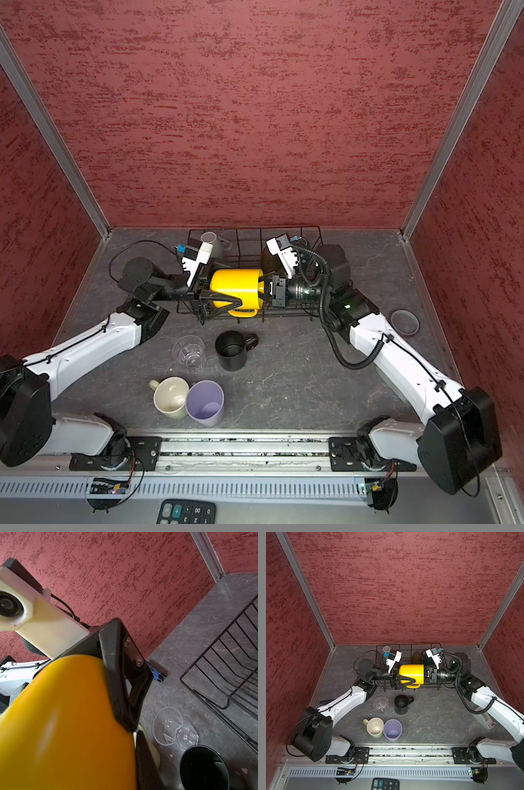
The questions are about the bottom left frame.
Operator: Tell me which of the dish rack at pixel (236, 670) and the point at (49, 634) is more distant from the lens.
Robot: the dish rack at pixel (236, 670)
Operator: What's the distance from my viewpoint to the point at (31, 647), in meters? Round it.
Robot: ~0.17 meters
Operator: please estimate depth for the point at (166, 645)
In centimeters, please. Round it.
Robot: ~67 centimeters
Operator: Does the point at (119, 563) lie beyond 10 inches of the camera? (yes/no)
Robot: yes
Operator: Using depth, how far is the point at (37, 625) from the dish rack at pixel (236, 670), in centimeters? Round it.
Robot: ~45 centimeters
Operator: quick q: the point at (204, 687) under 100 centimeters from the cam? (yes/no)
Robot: yes
